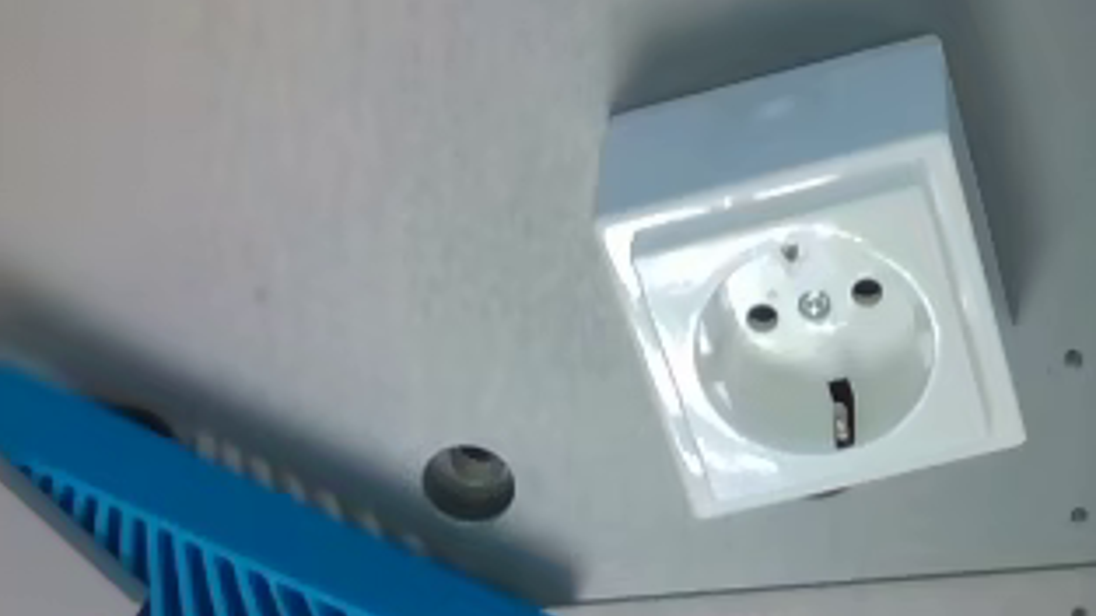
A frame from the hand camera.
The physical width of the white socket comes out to 6.0 cm.
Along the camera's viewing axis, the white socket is 34.4 cm out.
